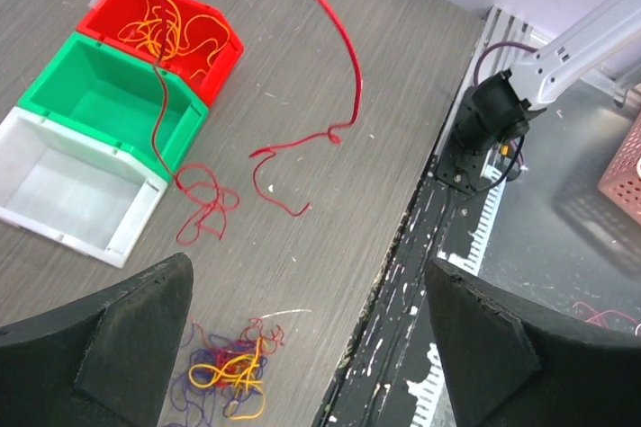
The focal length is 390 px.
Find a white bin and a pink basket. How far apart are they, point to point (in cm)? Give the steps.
White bin: at (54, 182), depth ~ 49.9 cm
Pink basket: at (627, 186), depth ~ 62.8 cm
Offset in the image plane ~ 84.7 cm
Depth offset = 62.8 - 49.9 = 12.9 cm
Total distance = sqrt(offset in the image plane**2 + depth offset**2) = sqrt(84.7**2 + 12.9**2) = 85.7 cm
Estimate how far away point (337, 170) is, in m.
0.587
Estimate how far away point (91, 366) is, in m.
0.081
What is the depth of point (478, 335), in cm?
9.9
